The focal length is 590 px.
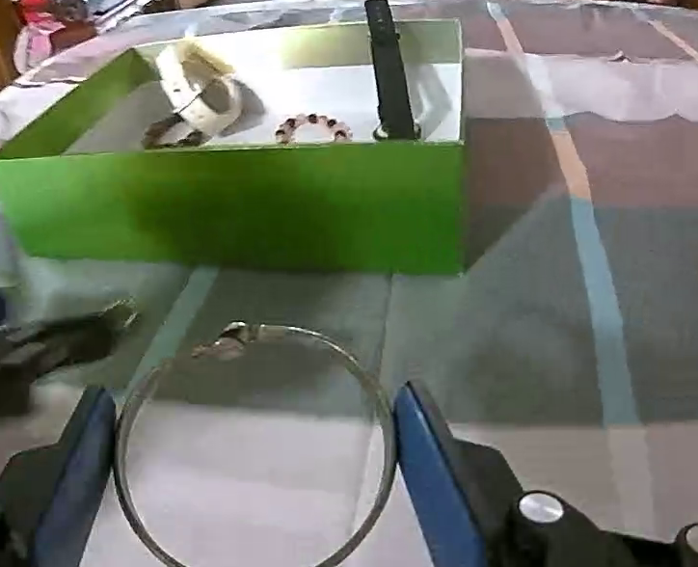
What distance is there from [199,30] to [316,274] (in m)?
0.546

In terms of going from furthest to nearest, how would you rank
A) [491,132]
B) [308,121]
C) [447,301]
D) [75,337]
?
[308,121] > [491,132] > [447,301] > [75,337]

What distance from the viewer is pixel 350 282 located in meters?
0.301

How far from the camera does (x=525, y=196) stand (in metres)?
0.344

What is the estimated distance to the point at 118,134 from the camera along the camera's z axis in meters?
0.433

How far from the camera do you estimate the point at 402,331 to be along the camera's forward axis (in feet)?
0.886

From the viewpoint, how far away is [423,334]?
0.879 feet

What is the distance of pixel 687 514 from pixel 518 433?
77 mm

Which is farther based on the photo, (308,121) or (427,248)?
(308,121)

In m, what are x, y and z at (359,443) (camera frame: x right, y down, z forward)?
(0.005, 0.062, 0.226)

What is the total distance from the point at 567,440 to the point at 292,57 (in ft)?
1.133

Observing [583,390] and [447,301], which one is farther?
[447,301]

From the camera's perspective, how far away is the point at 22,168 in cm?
29.4

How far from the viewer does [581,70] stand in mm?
460

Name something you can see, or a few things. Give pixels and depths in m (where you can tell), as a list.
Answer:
- green box (240,216): 0.292 m
- big bangle (259,457)

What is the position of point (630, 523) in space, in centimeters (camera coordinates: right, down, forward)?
(10.3, 8.6, 18.4)

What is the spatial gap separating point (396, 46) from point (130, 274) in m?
0.232

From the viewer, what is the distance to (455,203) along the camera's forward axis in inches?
10.48
